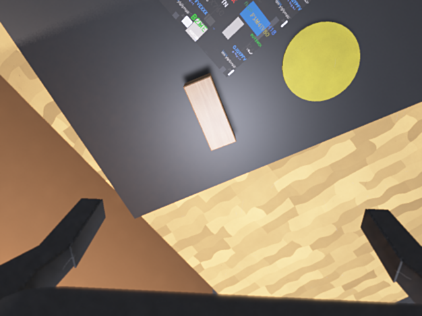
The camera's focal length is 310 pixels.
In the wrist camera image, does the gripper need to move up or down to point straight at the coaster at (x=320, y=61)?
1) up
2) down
1)
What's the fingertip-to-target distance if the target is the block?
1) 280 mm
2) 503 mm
1)
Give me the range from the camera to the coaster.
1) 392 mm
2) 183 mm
1)
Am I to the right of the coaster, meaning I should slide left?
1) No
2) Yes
1)
